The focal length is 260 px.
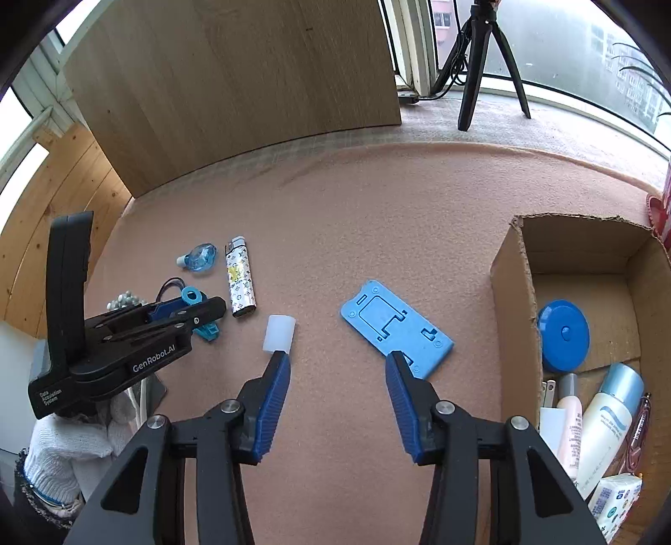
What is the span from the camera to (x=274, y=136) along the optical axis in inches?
11.79

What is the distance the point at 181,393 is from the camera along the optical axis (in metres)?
0.186

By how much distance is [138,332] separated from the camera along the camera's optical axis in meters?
0.114

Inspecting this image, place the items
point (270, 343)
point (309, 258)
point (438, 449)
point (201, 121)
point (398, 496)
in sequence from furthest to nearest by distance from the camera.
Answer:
1. point (201, 121)
2. point (309, 258)
3. point (270, 343)
4. point (398, 496)
5. point (438, 449)

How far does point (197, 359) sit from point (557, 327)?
0.276 m

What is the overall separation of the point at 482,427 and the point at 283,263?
0.187 metres

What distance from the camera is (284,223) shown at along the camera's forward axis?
9.21 inches

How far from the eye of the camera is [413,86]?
0.297m

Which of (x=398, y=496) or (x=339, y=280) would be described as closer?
(x=398, y=496)

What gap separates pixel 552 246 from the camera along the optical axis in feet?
0.409

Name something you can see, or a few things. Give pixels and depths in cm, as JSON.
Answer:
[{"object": "white cap", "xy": [278, 333], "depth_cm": 17.6}, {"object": "cardboard box", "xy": [513, 293], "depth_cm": 11.6}, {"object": "blue plate", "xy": [394, 327], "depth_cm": 16.2}]

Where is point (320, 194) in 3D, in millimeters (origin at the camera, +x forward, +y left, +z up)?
(239, 17, 92)

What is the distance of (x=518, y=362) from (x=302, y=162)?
0.913 ft

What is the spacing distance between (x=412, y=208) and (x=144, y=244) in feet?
1.207

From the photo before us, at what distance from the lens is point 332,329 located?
0.179m

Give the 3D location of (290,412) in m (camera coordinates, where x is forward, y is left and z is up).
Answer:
(0.160, 0.032, -0.085)

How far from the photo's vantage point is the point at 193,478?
0.488 ft

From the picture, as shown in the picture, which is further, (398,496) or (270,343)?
(270,343)
